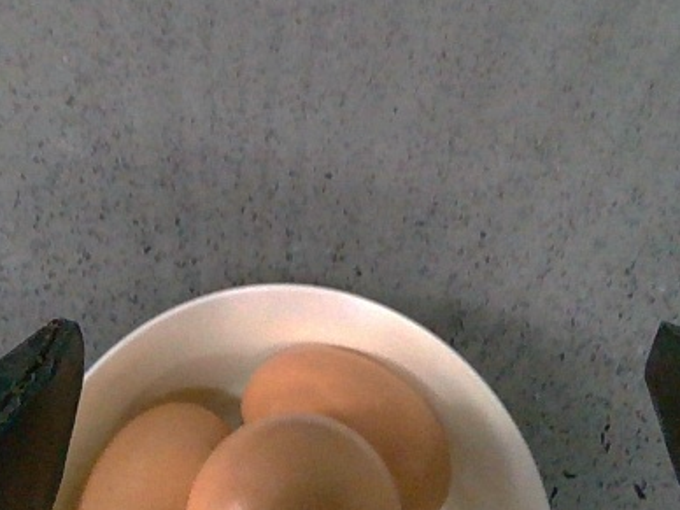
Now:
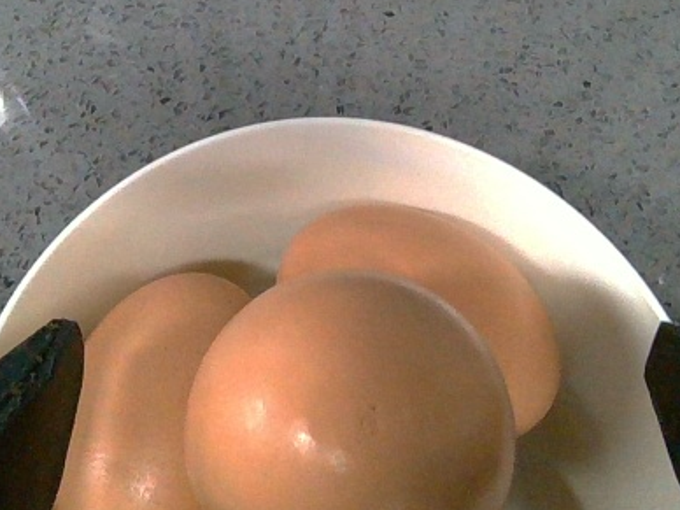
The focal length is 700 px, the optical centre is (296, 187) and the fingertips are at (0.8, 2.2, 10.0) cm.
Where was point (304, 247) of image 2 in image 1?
[261, 386]
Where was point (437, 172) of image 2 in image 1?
[365, 325]
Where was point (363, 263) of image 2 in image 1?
[308, 396]
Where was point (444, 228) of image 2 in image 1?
[368, 368]
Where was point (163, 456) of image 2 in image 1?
out of view
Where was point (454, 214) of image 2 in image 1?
[378, 354]
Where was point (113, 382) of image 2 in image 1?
[124, 495]
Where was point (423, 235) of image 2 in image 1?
[351, 375]
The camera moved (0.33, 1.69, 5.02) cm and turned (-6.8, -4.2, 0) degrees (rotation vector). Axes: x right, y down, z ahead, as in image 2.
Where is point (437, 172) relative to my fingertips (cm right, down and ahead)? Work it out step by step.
Same point in image 1: (365, 325)
Lens distortion: small
Without the rotation = (365, 325) rotated by (6.8, 4.2, 0) degrees = (416, 241)
Shift in y = 241 - 172 = 69 px
Pixels from centre = 241 - 187 = 54 px
Depth = (focal length * move down - pixels from centre * move ahead) / shift = (700 * 1.69 - 54 * 5.02) / 69 = (1183 - 271.08) / 69 = 911.92 / 69 = 13.2 cm
Right of the camera = (x - centre x) * depth / focal length = (437 - 296) * 13.2 / 700 = 2.7 cm
Down from the camera = (y - centre y) * depth / focal length = (172 - 187) * 13.2 / 700 = -0.3 cm
From the fingertips = (right, down, depth) - fingertips = (2.7, -0.3, 13.2) - (0.8, 2.2, 10.0) = (1.9, -2.5, 3.2) cm
Between the fingers? no
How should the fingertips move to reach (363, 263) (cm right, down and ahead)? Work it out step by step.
Same point in image 1: (308, 396)
Lens distortion: small
Without the rotation = (308, 396) rotated by (6.8, 4.2, 0) degrees = (358, 309)
Shift in y = 309 - 263 = 46 px
Pixels from centre = 309 - 187 = 122 px
Depth = (focal length * move down - pixels from centre * move ahead) / shift = (700 * 1.69 - 122 * 5.02) / 46 = (1183 - 612.44) / 46 = 570.56 / 46 = 12.4 cm
Right of the camera = (x - centre x) * depth / focal length = (363 - 296) * 12.4 / 700 = 1.2 cm
Down from the camera = (y - centre y) * depth / focal length = (263 - 187) * 12.4 / 700 = 1.3 cm
From the fingertips = (right, down, depth) - fingertips = (1.2, 1.3, 12.4) - (0.8, 2.2, 10.0) = (0.4, -0.9, 2.4) cm
Between the fingers? no
